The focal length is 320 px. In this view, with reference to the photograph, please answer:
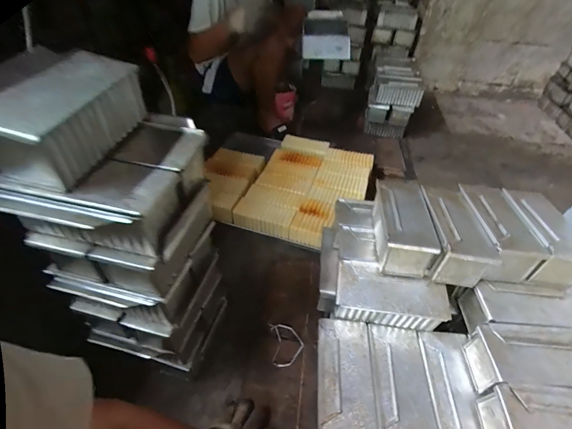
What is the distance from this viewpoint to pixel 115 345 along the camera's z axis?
0.59m

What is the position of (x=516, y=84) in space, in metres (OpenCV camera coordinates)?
(1.441, -0.817, 1.978)

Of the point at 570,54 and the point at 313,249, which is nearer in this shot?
the point at 313,249

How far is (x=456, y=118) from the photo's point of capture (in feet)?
6.39

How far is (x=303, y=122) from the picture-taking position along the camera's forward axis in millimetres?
1598

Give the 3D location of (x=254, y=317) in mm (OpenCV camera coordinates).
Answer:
(-83, 268, 833)

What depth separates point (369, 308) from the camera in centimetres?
58.8

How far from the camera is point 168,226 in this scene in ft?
1.40

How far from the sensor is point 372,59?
6.491 ft

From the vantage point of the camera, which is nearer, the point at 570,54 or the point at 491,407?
the point at 491,407

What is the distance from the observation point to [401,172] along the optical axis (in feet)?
4.56

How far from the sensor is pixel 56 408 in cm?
29.1

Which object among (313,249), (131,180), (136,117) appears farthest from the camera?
(313,249)

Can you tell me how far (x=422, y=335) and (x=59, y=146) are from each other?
672mm

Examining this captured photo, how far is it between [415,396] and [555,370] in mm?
218

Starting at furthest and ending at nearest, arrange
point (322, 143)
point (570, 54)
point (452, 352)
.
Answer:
point (570, 54) > point (322, 143) > point (452, 352)

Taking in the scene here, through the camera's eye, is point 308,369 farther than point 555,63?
No

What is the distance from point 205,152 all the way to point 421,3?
70.25 inches

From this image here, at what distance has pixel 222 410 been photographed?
66.5cm

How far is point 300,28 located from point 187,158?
124.7 cm

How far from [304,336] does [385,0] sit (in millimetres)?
2155

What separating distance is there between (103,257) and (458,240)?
57.5 cm

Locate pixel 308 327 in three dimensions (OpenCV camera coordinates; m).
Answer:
(0.058, 0.287, 0.812)
